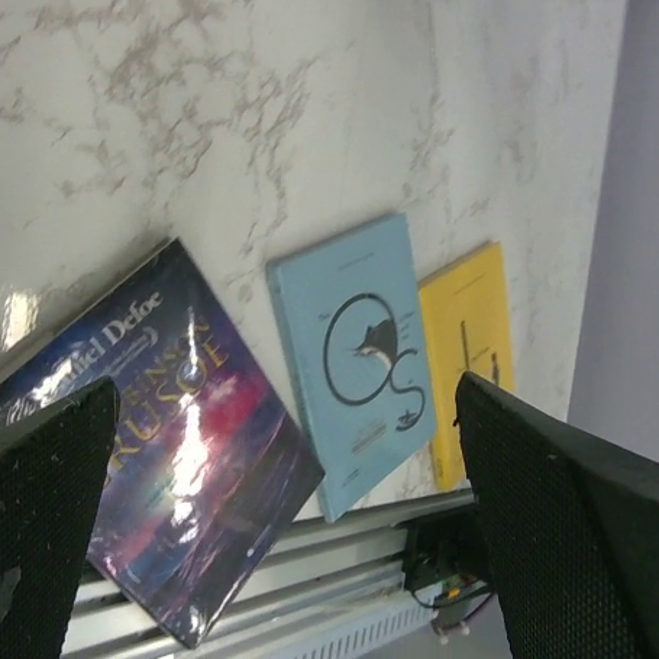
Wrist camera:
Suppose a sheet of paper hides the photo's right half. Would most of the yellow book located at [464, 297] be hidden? Yes.
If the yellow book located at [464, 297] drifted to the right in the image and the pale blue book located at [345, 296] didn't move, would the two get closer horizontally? No.
